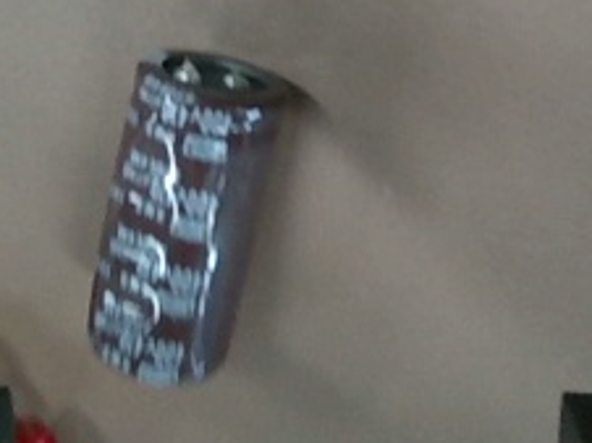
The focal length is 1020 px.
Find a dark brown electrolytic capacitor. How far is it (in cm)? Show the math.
Position in the image: (203, 119)
Endpoints: (140, 378), (221, 55)
Apparent size = sqrt((221 - 140)**2 + (378 - 55)**2) = 333 px
Physical size ~ 6.5 cm
Distance = focal length * physical size / apparent size = 1020 * 6.5 / 333 = 19.9 cm
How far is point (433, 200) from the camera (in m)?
0.211
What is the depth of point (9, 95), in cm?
22.2
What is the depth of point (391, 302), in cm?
21.8
